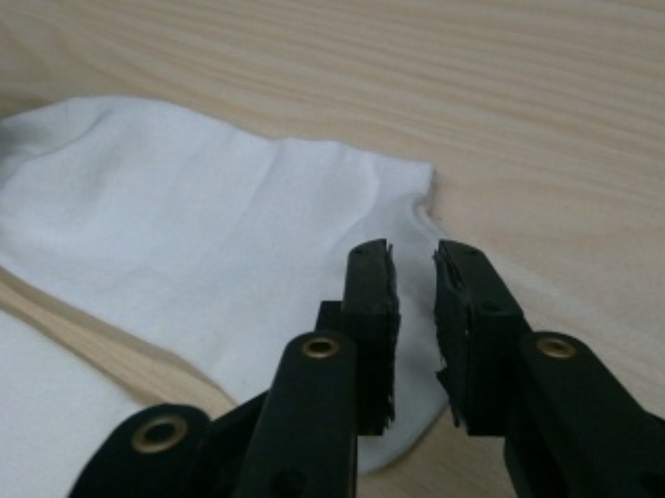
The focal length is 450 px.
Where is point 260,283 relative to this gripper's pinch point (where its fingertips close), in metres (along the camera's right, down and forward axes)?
(-0.040, 0.004, 0.027)

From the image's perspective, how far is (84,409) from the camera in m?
0.126

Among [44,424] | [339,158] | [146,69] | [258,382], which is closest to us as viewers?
[258,382]

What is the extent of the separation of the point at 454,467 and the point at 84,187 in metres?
0.151

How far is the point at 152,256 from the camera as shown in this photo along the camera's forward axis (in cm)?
15.3

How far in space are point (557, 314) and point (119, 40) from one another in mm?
219

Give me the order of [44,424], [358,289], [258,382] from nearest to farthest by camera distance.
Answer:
[358,289] → [258,382] → [44,424]

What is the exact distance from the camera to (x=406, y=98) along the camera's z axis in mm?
168

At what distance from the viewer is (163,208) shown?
161mm

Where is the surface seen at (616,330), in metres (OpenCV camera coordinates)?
(0.075, 0.022, 0.113)

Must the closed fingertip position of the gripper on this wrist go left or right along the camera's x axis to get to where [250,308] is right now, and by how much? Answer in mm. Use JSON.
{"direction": "left", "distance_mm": 43}

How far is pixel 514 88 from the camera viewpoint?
0.528ft

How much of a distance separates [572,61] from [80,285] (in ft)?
0.626

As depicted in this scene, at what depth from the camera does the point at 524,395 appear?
0.203ft

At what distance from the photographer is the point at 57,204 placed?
0.544 ft

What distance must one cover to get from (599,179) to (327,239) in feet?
0.290

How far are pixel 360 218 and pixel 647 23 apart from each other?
0.143 meters

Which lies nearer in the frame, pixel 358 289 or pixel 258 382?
pixel 358 289

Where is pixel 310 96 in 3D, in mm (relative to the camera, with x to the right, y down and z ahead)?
(-8, -59, 177)

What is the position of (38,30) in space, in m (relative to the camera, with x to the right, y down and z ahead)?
(-0.142, -0.107, 0.232)

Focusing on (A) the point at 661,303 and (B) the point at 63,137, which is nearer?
(A) the point at 661,303

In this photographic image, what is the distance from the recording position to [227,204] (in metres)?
0.157

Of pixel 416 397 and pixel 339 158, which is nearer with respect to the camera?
pixel 416 397

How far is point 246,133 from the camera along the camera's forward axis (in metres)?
0.171

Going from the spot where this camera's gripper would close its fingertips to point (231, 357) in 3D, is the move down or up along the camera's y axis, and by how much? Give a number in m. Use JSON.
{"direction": "down", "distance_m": 0.023}

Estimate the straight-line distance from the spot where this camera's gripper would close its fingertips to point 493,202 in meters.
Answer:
0.048

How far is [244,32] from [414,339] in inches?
6.55
